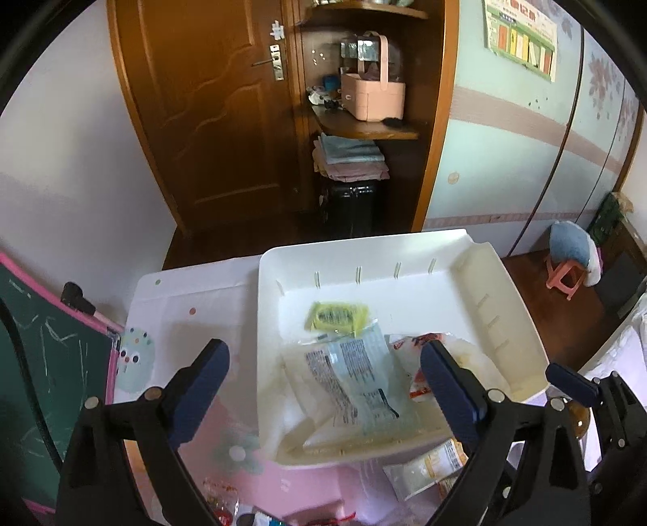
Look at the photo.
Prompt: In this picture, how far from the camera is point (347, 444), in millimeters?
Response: 204mm

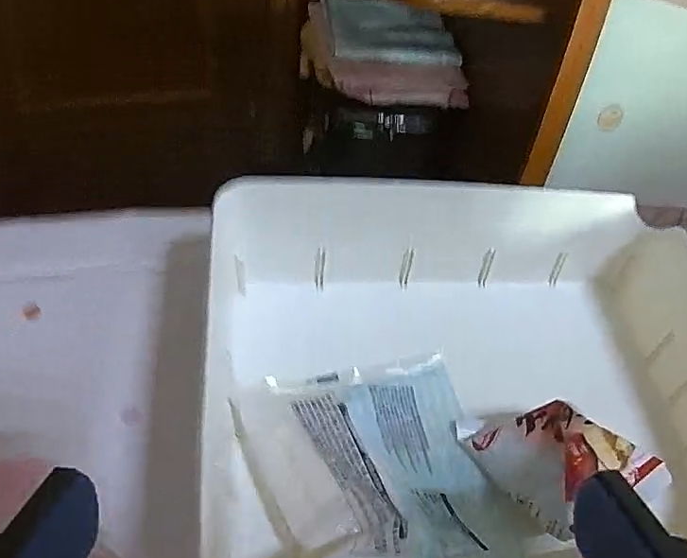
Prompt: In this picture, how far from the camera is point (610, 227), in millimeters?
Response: 396mm

